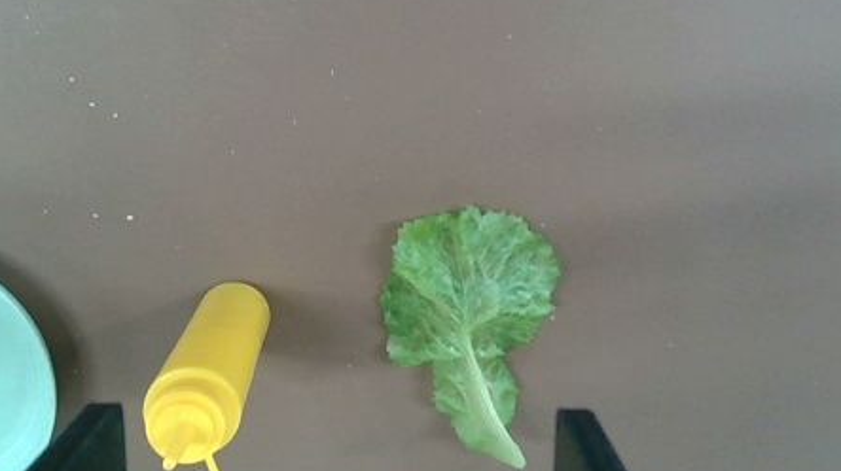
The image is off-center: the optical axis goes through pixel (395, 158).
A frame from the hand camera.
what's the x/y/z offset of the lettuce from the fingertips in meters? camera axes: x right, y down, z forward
(0.061, 0.018, 0.311)
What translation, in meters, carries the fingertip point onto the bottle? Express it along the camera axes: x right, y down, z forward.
(-0.084, 0.056, 0.182)
